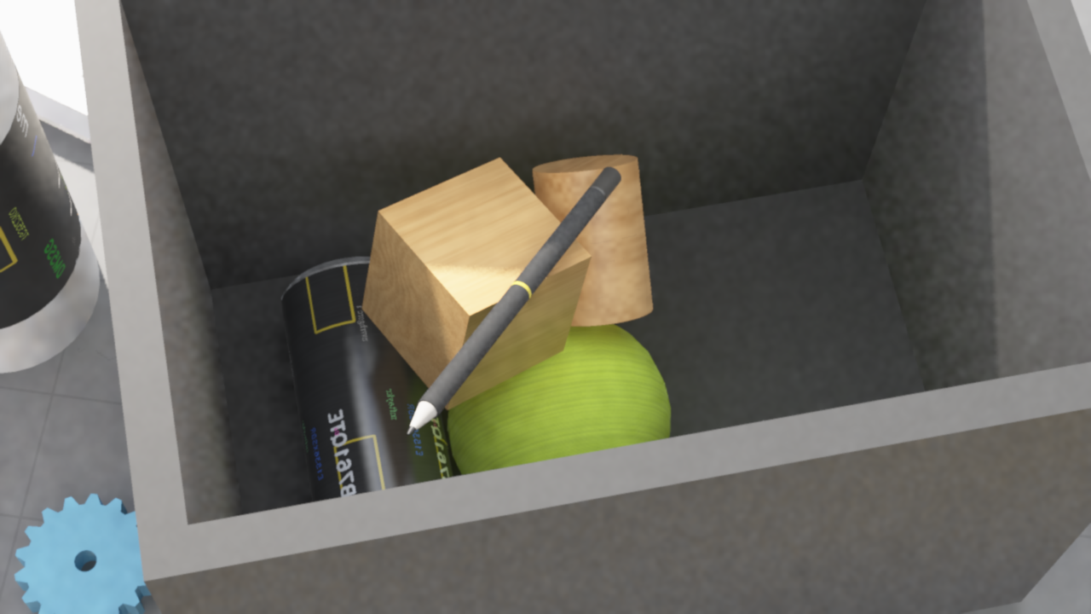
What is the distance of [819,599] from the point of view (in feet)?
2.27

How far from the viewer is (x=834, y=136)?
0.79 meters

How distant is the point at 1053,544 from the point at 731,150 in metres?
0.20

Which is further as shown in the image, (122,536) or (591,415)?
(122,536)

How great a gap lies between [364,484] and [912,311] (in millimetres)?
233

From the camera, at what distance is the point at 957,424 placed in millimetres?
550

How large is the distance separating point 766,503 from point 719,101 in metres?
0.21

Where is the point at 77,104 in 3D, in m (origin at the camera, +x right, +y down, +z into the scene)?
(-0.191, -0.082, 0.805)

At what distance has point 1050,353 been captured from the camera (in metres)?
0.64

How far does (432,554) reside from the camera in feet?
1.82

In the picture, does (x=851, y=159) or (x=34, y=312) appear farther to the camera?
(x=851, y=159)

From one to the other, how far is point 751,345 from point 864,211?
0.259 feet

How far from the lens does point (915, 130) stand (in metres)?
0.74

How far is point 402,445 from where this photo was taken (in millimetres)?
719

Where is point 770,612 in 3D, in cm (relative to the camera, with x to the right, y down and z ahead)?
(7.9, 10.7, 69.3)

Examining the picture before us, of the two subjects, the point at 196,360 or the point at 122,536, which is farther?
the point at 122,536

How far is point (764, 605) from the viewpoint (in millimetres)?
683
